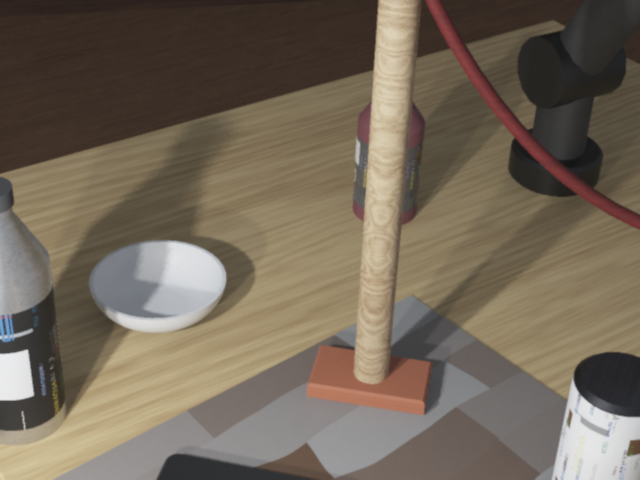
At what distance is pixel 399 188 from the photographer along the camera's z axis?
0.856 metres

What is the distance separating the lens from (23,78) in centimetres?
277.0

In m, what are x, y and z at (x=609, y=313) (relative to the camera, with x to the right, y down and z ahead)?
(0.262, 0.066, 1.072)

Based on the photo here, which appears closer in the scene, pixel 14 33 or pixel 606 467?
pixel 606 467

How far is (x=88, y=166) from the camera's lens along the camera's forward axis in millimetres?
1252

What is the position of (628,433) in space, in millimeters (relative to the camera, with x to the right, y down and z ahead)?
(206, 129, 790)

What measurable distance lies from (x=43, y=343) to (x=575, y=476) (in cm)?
39.4

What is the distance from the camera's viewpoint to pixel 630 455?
2.631 ft

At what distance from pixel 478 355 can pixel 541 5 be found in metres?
2.396

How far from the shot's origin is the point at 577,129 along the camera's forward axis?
1.212 m

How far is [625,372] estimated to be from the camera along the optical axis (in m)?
0.812

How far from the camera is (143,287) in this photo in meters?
1.072

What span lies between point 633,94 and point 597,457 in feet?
2.409

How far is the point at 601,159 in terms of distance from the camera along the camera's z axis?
123.9 centimetres

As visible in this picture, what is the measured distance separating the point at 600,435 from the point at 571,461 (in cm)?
4.0

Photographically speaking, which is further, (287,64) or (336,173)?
(287,64)

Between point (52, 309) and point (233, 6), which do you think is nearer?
point (52, 309)
